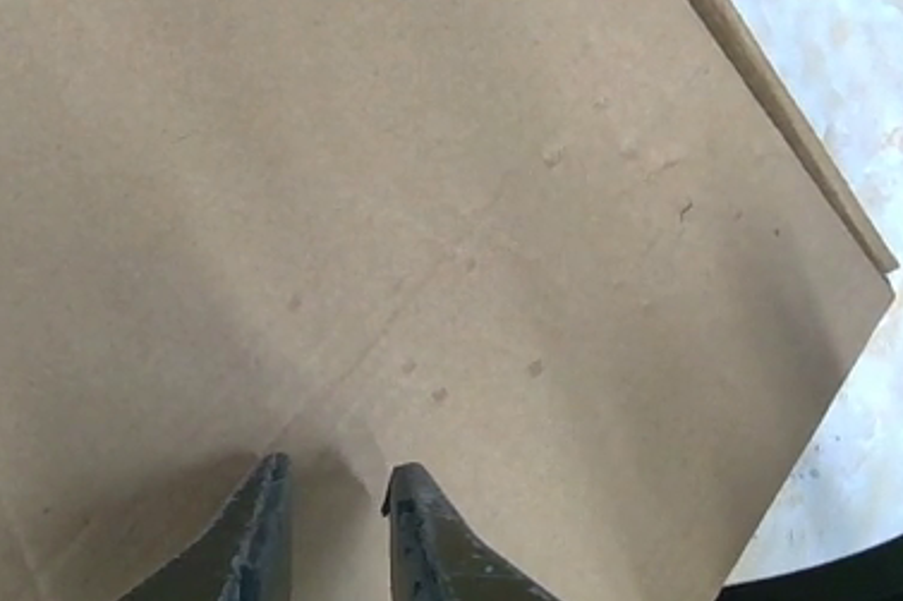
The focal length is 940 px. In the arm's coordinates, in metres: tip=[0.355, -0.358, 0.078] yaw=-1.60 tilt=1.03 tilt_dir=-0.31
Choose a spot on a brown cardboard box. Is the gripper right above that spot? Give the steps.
Brown cardboard box: pixel (305, 125)
Going straight down, the gripper lands at: (334, 487)
Error right in the image ≈ -0.005 m
Error up in the image ≈ 0.063 m
Image right, in the arm's axes = (cos(yaw), sin(yaw)) = (cos(-1.60), sin(-1.60)) = (-0.029, -1.000)
Image up, in the arm's axes = (-sin(yaw), cos(yaw)) = (1.000, -0.029)
Move = error right · image right + error up · image up = -0.005 · (-0.029, -1.000) + 0.063 · (1.000, -0.029) = (0.063, 0.003) m
Target = tip + move = (0.355, -0.358) + (0.063, 0.003) = (0.418, -0.355) m
Length of the move = √(0.063² + 0.003²) = 0.063 m
Lined up (within 0.02 m)? 0.063 ≥ 0.02, so no
